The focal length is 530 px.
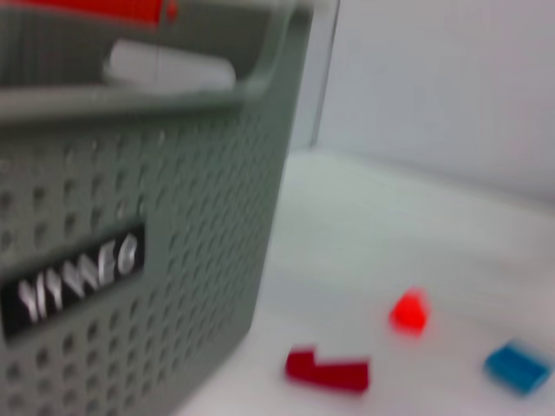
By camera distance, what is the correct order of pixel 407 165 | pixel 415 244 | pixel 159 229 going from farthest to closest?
pixel 407 165, pixel 415 244, pixel 159 229

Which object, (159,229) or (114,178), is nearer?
(114,178)

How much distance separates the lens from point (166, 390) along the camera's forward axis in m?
0.243

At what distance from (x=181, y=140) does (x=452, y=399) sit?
8.71 inches

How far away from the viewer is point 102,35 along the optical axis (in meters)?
0.375

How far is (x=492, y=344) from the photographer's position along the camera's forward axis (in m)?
0.370

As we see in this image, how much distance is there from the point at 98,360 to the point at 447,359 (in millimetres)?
237

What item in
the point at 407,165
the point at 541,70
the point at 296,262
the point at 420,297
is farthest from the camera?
the point at 407,165

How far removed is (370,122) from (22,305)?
752 mm

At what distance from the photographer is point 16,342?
6.16 inches

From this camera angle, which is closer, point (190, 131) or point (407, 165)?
point (190, 131)

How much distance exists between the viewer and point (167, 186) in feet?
0.653

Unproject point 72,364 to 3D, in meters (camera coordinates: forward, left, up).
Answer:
(0.180, 0.067, -0.052)

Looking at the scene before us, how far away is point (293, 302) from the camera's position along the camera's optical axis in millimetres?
385

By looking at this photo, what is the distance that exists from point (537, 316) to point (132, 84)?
13.99 inches

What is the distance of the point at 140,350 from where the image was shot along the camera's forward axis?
0.698 ft

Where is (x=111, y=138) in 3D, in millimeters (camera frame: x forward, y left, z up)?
(166, 50, 23)

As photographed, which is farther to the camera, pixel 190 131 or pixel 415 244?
pixel 415 244

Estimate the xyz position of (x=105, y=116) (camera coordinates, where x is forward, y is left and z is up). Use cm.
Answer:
(16.0, 5.0, 2.9)

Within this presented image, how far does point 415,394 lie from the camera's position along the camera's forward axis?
0.307m

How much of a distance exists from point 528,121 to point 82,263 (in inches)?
28.83

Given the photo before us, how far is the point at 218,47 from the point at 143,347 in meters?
0.199

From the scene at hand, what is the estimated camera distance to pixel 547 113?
73.9 cm
